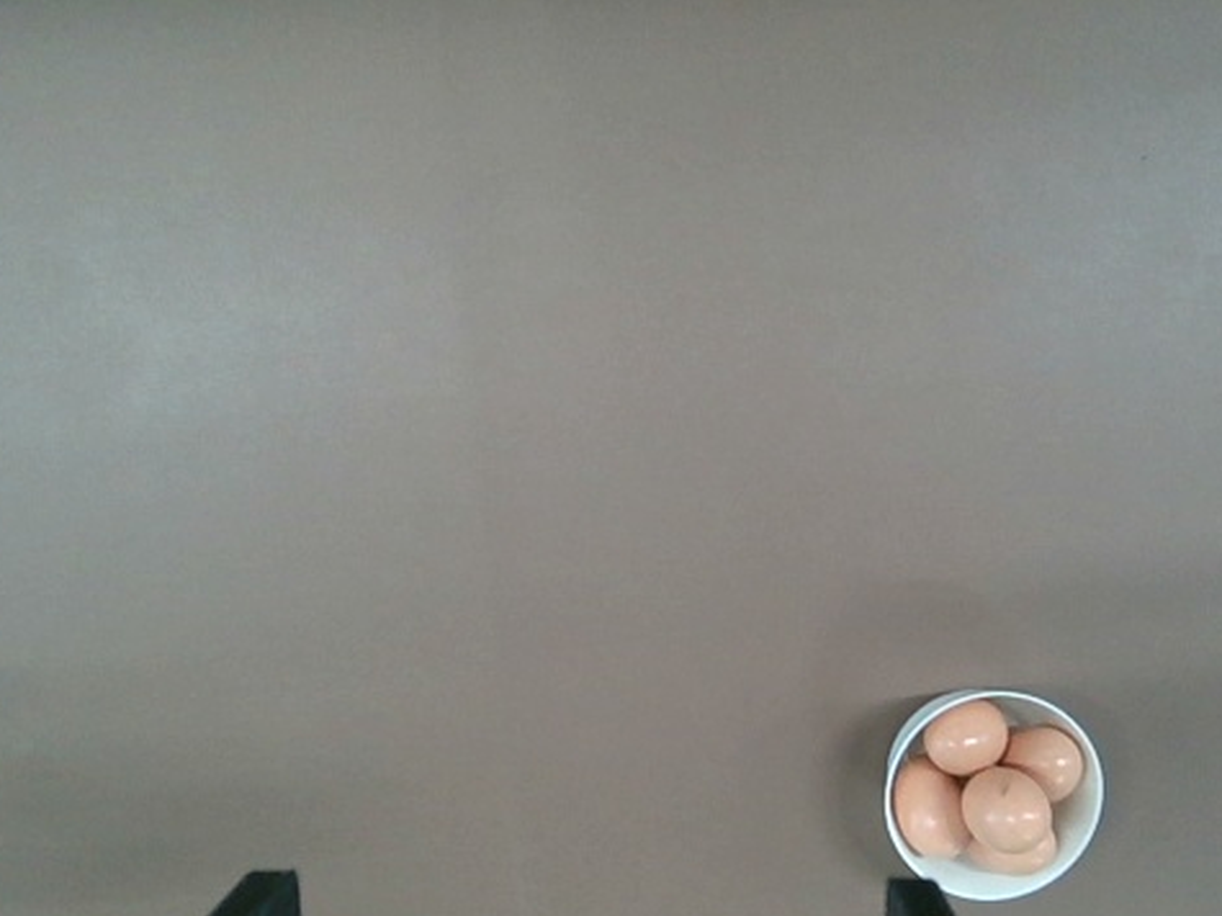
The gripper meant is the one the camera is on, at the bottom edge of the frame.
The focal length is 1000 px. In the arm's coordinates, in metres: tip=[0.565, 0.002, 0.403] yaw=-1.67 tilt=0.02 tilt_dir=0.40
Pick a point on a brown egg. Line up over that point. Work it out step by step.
Brown egg: pixel (966, 739)
Where the gripper would land: (647, 569)
Offset right in the picture ≈ 0.169 m
Offset up in the picture ≈ -0.088 m
Picture right, in the arm's axes = (cos(yaw), sin(yaw)) = (cos(-1.67), sin(-1.67)) = (-0.099, -0.995)
Picture up, in the arm's axes = (-sin(yaw), cos(yaw)) = (0.995, -0.099)
Move = offset right * picture right + offset up * picture up = 0.169 * (-0.099, -0.995) + (-0.088) * (0.995, -0.099) = (-0.104, -0.159) m
Goal = tip + move = (0.565, 0.002) + (-0.104, -0.159) = (0.461, -0.157) m
Distance to move = sqrt((-0.104)^2 + (-0.159)^2) = 0.190 m
Lined up before moving (within 0.02 m)? 0.190 >= 0.02, so no
